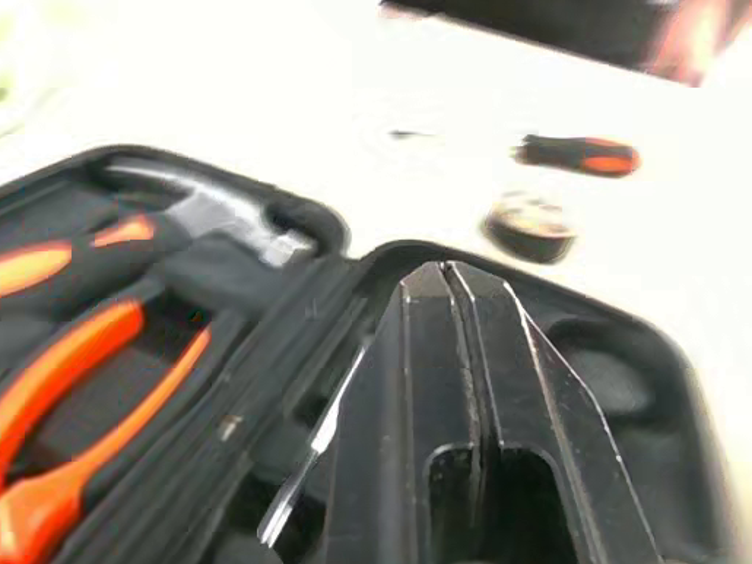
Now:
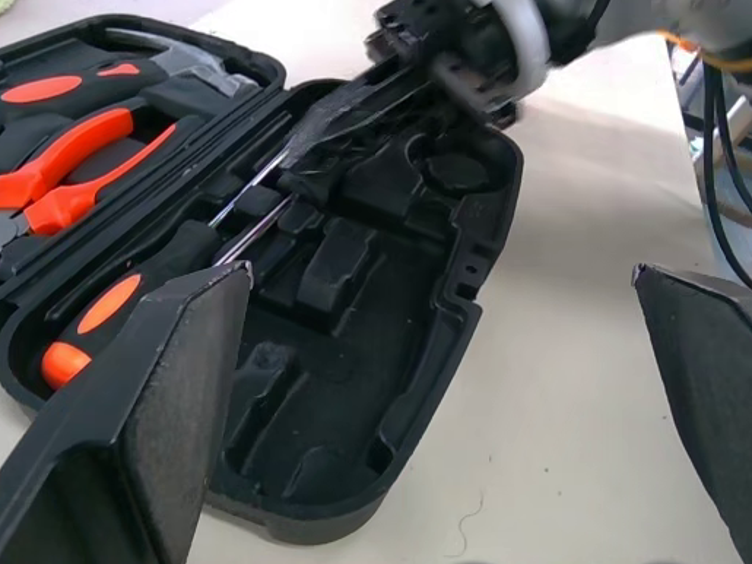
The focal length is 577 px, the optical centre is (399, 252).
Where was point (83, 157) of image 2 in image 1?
[65, 396]
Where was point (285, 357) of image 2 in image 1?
out of view
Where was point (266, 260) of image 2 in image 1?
out of view
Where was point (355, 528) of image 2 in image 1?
out of view
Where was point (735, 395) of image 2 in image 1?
on the gripper
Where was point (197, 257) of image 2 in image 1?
out of view
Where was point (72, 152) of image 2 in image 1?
[47, 395]
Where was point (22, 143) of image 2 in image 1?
out of view
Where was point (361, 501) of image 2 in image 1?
out of view
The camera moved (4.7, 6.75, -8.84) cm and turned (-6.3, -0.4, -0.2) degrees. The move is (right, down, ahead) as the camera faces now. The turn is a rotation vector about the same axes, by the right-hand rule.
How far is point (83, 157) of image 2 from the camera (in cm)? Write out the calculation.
In image 1: (65, 396)
Lens distortion: small
With the camera's turn undone = (65, 396) rotated by (6.3, 0.4, 0.2) degrees = (77, 329)
Shift in y = 329 - 157 = 172 px
Pixels from centre = 329 - 252 = 77 px
Depth = (focal length · move down - pixels from centre · move ahead) / shift = (577 · 6.75 - 77 · (-8.84)) / 172 = (3894.75 - (-680.68)) / 172 = 4575.43 / 172 = 26.6 cm
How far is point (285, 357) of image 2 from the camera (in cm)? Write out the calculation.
In image 1: out of view, so can't triangulate
Depth by eye ≈ 19.3 cm
